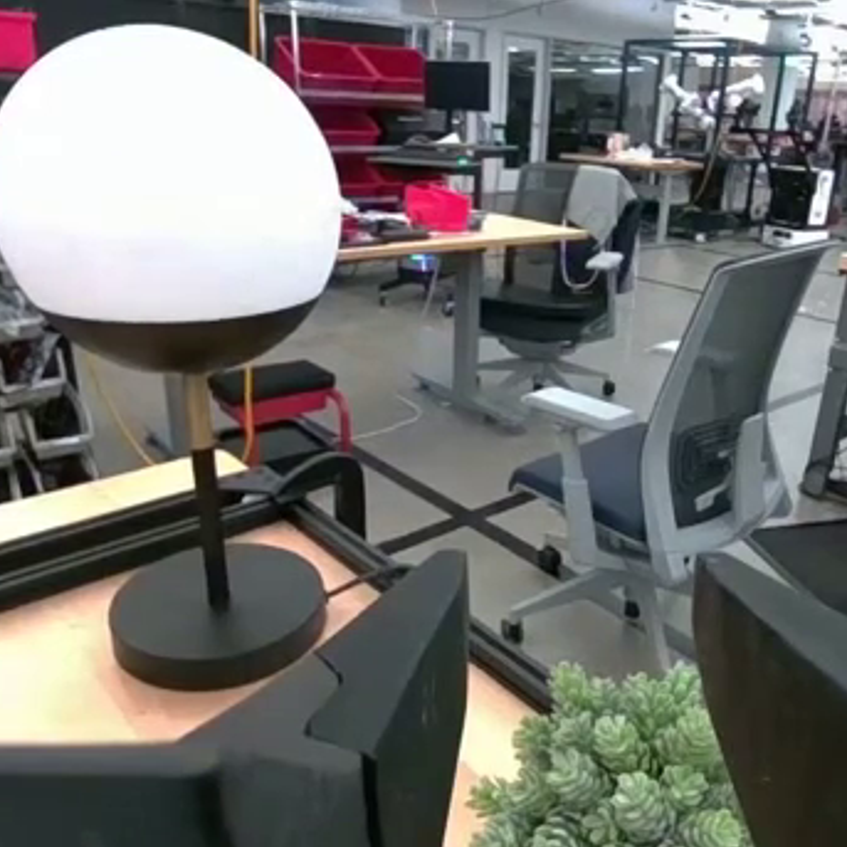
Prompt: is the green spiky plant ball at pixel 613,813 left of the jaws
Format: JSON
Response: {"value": false}

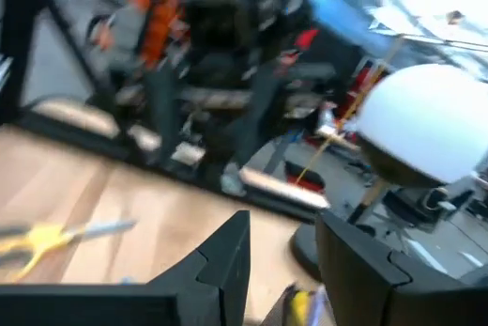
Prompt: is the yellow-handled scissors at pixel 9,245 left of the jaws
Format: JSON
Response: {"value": true}

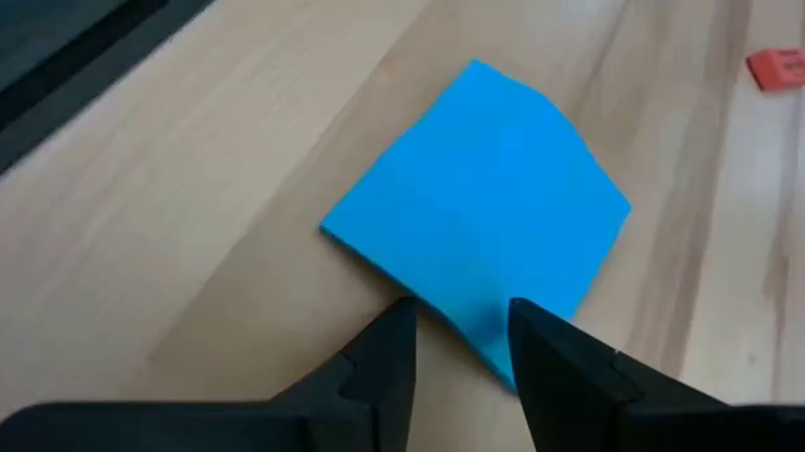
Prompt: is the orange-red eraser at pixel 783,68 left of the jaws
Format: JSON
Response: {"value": false}

